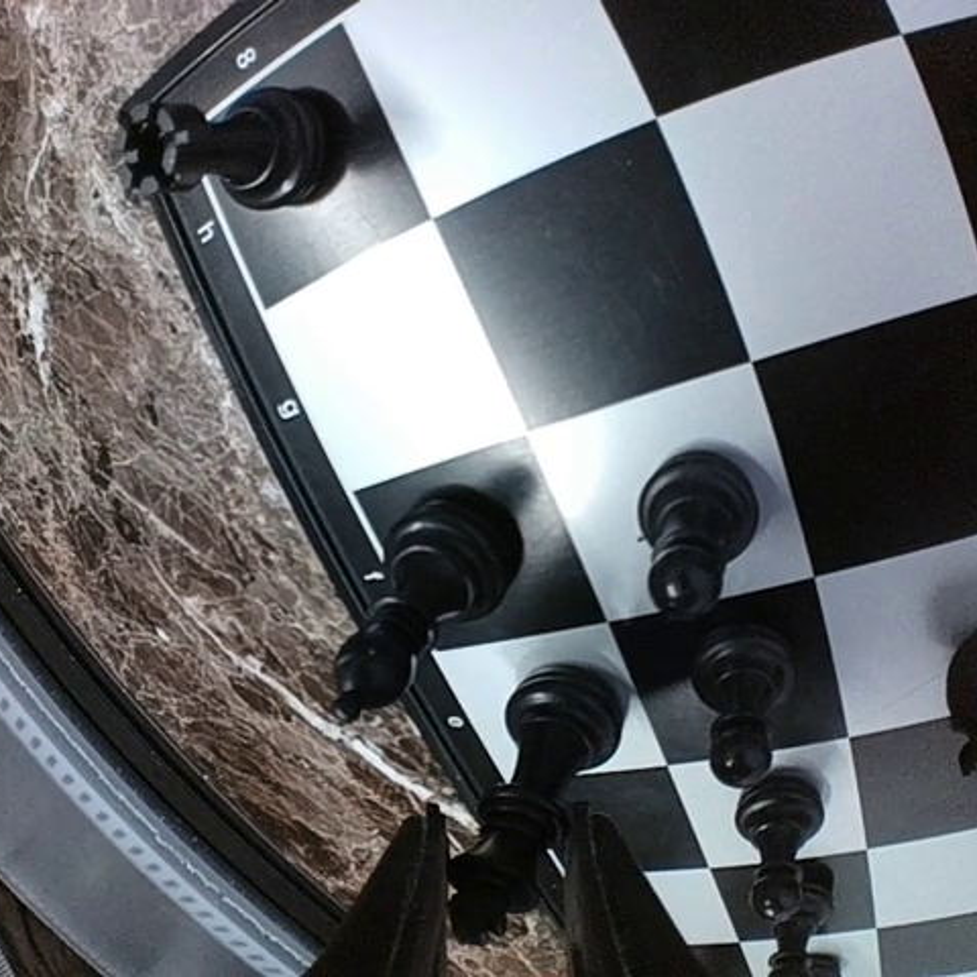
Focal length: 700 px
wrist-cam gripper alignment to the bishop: 1 centimeter to the left and 4 centimeters up.
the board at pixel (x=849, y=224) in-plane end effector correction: 4 centimeters to the right and 8 centimeters up.
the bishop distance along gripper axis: 2 centimeters.
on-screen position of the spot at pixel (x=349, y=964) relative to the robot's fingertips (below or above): Below.
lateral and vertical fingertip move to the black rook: 3 centimeters to the left and 9 centimeters up.
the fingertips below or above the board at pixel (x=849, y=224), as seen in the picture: Below.
